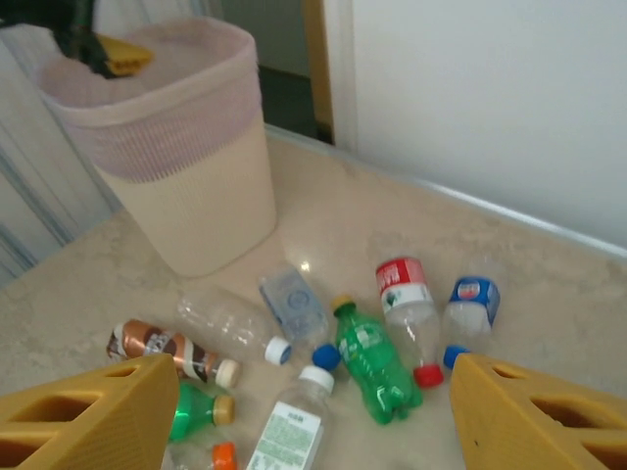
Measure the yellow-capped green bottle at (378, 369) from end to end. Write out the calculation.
True size ≈ 15.6 cm
Endpoints: (342, 296), (402, 418)
Size in pixels = √((402 - 342)² + (418 - 296)²) = 136 px
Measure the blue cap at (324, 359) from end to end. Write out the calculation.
True size ≈ 2.9 cm
Endpoints: (317, 367), (335, 349)
Size in pixels = √((335 - 317)² + (367 - 349)²) = 25 px
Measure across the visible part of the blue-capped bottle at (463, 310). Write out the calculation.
True size ≈ 5.6 cm
Endpoints: (447, 305), (494, 320)
Size in pixels = √((494 - 447)² + (320 - 305)²) = 49 px
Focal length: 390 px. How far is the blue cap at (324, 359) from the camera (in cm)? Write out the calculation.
Depth = focal length · true size / size in pixels = 390 · 2.9 / 25 = 45.2 cm
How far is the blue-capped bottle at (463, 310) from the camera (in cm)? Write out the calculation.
Depth = focal length · true size / size in pixels = 390 · 5.6 / 49 = 44.6 cm
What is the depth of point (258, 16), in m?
2.779
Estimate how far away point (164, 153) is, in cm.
44.4
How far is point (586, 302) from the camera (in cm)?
50.3
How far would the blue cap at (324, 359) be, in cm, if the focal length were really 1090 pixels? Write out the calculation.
Depth = focal length · true size / size in pixels = 1090 · 2.9 / 25 = 126.4 cm
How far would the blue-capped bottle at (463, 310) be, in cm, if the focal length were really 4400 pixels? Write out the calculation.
Depth = focal length · true size / size in pixels = 4400 · 5.6 / 49 = 502.9 cm
